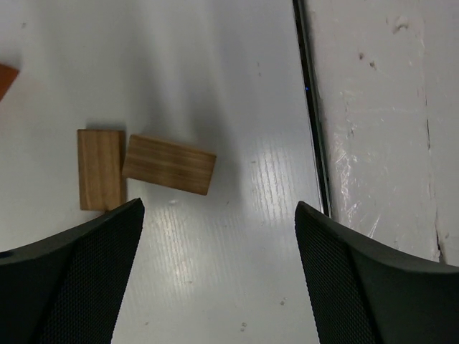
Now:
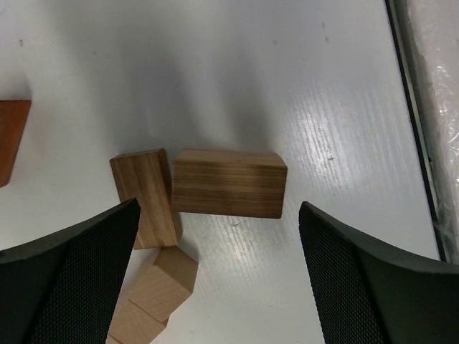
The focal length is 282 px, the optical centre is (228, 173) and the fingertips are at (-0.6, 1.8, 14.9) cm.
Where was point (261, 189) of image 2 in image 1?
[194, 169]
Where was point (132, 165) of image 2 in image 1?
[95, 137]
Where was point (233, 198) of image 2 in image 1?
[171, 173]
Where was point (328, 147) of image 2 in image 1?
[252, 153]
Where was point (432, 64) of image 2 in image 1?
[327, 106]
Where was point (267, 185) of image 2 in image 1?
[199, 166]
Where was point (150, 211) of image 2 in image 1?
[103, 177]
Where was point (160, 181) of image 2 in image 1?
[116, 154]
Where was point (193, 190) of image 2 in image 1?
[141, 161]
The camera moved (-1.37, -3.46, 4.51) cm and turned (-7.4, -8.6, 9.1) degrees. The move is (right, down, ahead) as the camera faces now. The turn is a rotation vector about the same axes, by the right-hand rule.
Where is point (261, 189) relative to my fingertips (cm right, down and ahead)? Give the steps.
In image 1: (194, 169)
Lens distortion: small
Corrected for the turn = (194, 169) rotated by (7.4, 8.6, -9.1) degrees = (233, 135)
Shift in y = 135 - 189 = -54 px
Pixels from centre = 135 - 173 = -38 px
Depth = (focal length * move down - pixels from centre * move ahead) / shift = (282 * (-3.46) - (-38) * 4.51) / (-54) = (-975.72 - (-171.38)) / (-54) = -804.34 / (-54) = 14.9 cm
Right of the camera = (x - centre x) * depth / focal length = (261 - 228) * 14.9 / 282 = 1.7 cm
Down from the camera = (y - centre y) * depth / focal length = (189 - 173) * 14.9 / 282 = 0.8 cm
Offset = (right, down, depth) - fingertips = (1.7, 0.8, 14.9) - (-0.6, 1.8, 14.9) = (2.3, -1.0, 0.0) cm
Between the fingers? maybe
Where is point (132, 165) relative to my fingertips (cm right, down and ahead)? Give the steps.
In image 1: (95, 137)
Lens distortion: small
Corrected for the turn = (95, 137) rotated by (7.4, 8.6, -9.1) degrees = (135, 120)
Shift in y = 120 - 165 = -45 px
Pixels from centre = 120 - 173 = -53 px
Depth = (focal length * move down - pixels from centre * move ahead) / shift = (282 * (-3.46) - (-53) * 4.51) / (-45) = (-975.72 - (-239.03)) / (-45) = -736.69 / (-45) = 16.4 cm
Right of the camera = (x - centre x) * depth / focal length = (132 - 228) * 16.4 / 282 = -5.6 cm
Down from the camera = (y - centre y) * depth / focal length = (165 - 173) * 16.4 / 282 = -0.5 cm
Offset = (right, down, depth) - fingertips = (-5.6, -0.5, 16.4) - (-0.6, 1.8, 14.9) = (-5.0, -2.3, 1.5) cm
Between the fingers? no
